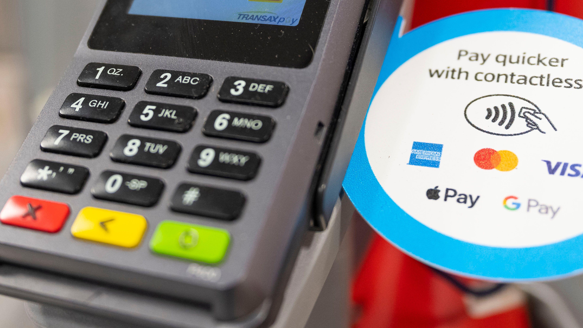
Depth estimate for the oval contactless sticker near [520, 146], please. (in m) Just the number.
0.272
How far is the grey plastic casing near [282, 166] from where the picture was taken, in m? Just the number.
0.240
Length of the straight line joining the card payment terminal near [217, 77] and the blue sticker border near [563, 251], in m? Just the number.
0.108
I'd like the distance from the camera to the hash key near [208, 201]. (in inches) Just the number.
9.4
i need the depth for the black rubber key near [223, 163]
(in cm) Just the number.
24.6
